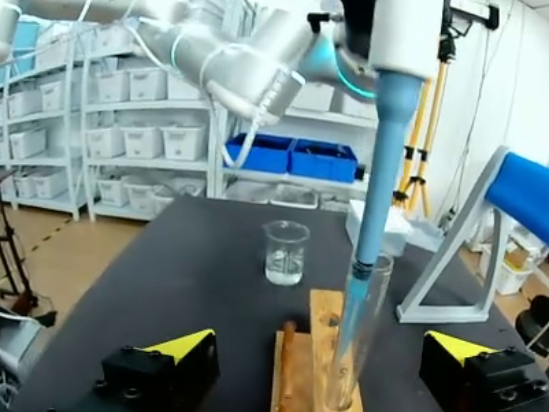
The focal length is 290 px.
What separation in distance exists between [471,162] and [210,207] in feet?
8.14

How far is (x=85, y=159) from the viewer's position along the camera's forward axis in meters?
1.96

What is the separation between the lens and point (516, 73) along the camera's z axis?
1.80 meters

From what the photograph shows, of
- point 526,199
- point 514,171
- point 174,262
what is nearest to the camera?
point 526,199

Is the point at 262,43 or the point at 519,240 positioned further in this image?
the point at 519,240

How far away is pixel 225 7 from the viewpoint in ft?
5.75

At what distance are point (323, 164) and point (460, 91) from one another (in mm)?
1490

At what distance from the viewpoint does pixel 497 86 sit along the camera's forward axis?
1.89 meters

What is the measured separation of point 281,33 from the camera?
0.30m

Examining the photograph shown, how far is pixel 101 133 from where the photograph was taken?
1.85 metres

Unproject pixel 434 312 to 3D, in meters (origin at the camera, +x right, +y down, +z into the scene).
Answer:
(0.234, 0.157, 0.358)

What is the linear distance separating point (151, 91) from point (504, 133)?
9.914 feet

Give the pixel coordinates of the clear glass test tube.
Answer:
[362, 320]

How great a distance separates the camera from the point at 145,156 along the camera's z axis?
196.2cm

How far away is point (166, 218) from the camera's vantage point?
0.62m

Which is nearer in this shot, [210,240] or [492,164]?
[492,164]

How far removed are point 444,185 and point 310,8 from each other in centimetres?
193.0

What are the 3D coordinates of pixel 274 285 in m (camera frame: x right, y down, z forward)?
(-0.002, 0.121, 0.434)
